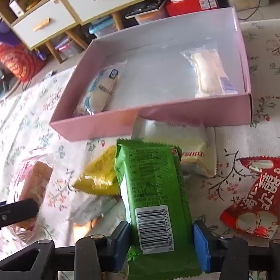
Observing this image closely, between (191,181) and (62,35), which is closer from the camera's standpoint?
(191,181)

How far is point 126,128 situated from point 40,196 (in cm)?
12.5

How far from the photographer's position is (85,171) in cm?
22.4

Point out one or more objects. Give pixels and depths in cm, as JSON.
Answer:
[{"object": "green pack", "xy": [153, 190], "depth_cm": 13.1}]

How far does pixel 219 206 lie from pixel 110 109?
0.678 ft

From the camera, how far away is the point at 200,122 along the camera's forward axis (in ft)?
0.808

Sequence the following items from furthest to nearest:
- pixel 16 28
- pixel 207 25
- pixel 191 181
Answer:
pixel 16 28
pixel 207 25
pixel 191 181

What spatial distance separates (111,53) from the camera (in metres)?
0.422

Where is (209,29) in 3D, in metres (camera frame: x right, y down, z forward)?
(0.104, -0.177, 0.343)

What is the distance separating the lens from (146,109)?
248mm

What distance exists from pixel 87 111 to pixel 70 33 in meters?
1.061

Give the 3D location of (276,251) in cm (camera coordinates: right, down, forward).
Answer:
(4.9, 3.9, 7.0)

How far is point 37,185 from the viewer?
8.27 inches

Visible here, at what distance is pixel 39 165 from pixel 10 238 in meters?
0.166

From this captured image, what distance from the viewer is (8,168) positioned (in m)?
0.385

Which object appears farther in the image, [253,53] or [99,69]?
[99,69]

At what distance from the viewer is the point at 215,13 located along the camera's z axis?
0.316m

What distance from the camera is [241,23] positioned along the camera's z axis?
33.9 cm
